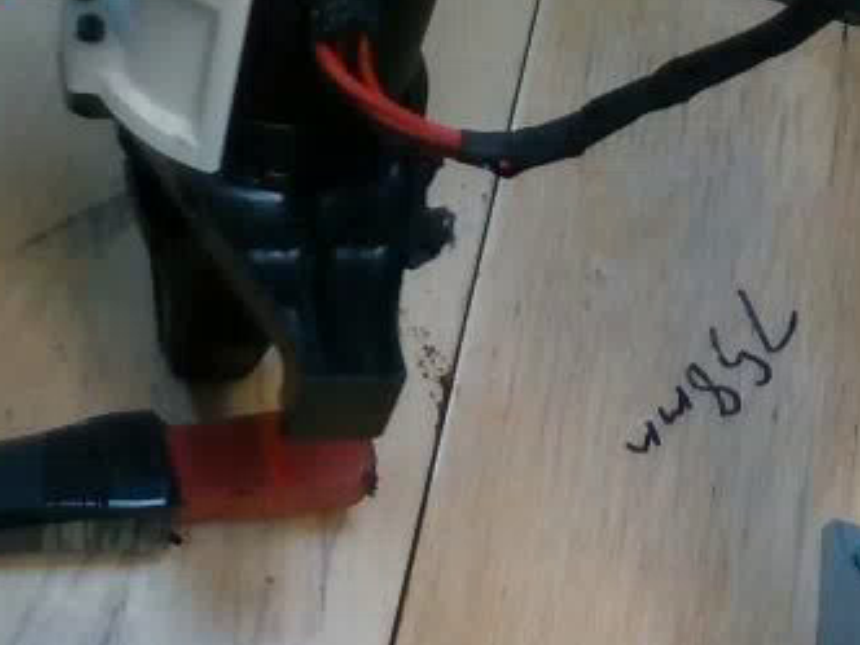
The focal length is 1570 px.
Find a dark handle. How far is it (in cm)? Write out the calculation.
Location: (79, 488)
Endpoints: (6, 443), (18, 553)
Apparent span = √((18 - 6)² + (553 - 443)²) = 111 px
Physical span ≈ 2.5 cm
Distance = focal length · physical span / apparent span = 1570 · 2.5 / 111 = 35.4 cm
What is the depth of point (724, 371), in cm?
41.9
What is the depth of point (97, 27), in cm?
28.1
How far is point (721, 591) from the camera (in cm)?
38.8
